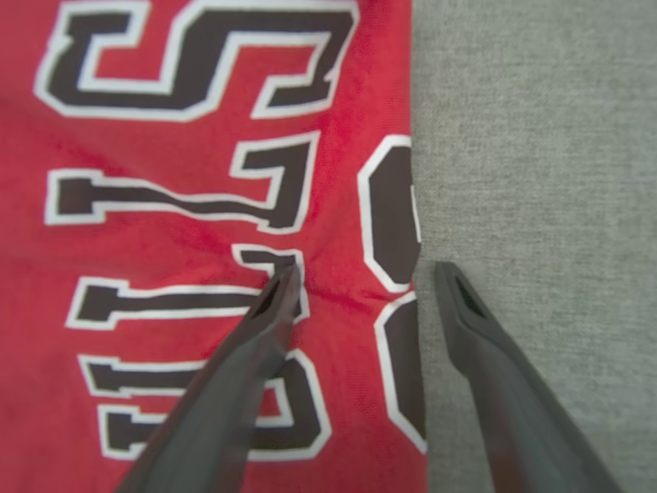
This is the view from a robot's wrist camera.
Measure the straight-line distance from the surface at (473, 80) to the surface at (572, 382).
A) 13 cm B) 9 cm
B) 9 cm
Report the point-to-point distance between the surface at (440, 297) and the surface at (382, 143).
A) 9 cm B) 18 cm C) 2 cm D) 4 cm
D) 4 cm
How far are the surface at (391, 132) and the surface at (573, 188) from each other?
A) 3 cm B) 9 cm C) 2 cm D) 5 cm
D) 5 cm
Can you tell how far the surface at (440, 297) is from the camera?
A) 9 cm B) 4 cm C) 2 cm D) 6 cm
A) 9 cm
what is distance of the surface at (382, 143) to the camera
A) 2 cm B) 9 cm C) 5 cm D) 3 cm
B) 9 cm
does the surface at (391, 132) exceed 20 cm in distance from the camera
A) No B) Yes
A) No
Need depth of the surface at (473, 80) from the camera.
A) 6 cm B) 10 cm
B) 10 cm
